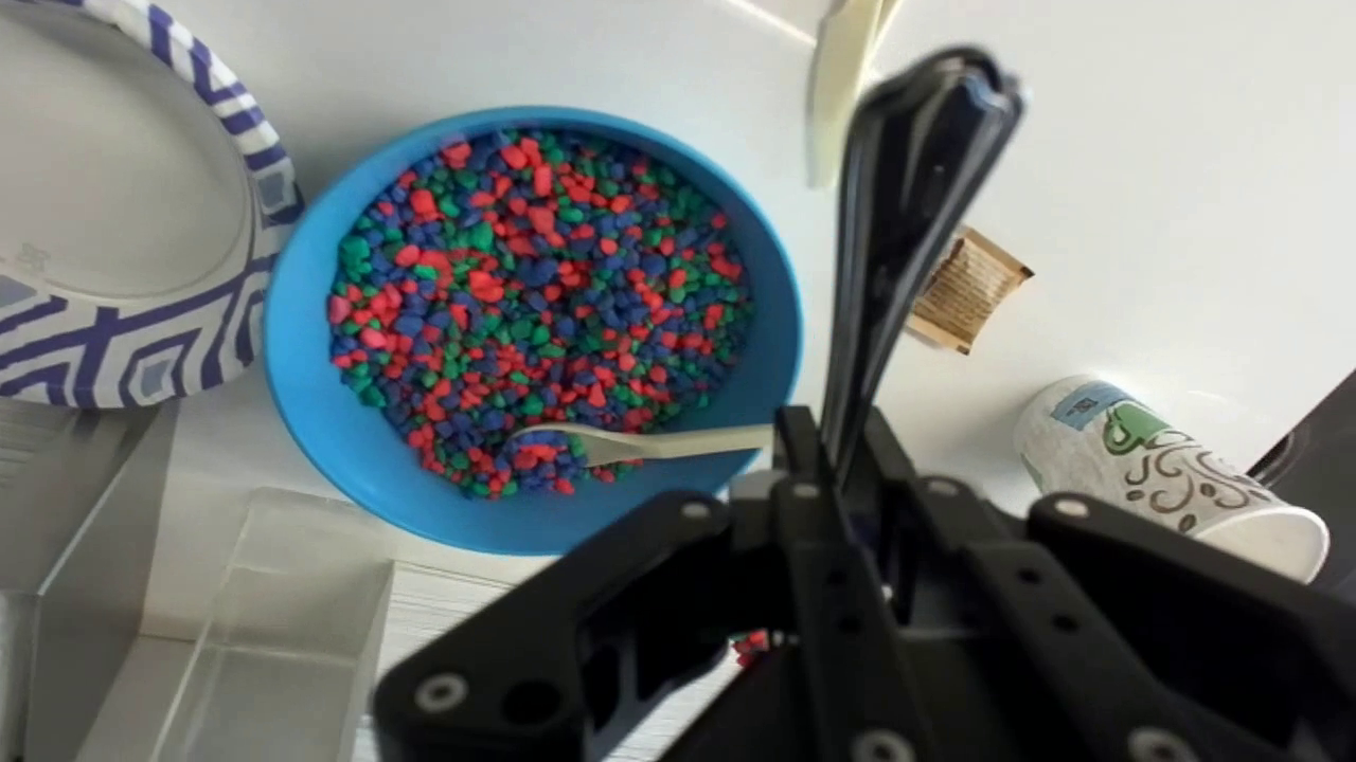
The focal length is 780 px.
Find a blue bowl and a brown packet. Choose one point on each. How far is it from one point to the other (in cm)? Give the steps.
Blue bowl: at (530, 525), depth ≈ 31.2 cm
Brown packet: at (981, 273), depth ≈ 34.0 cm
Difference in the image plane ≈ 21.9 cm
Depth difference = 34.0 - 31.2 = 2.8 cm
Straight-line distance = √(difference in the image plane² + depth difference²) = √(21.9² + 2.8²) = 22.1 cm
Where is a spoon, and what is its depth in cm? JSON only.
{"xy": [609, 446], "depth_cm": 30.4}
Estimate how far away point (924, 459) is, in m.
0.41
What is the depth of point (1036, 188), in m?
0.33
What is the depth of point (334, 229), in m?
0.24
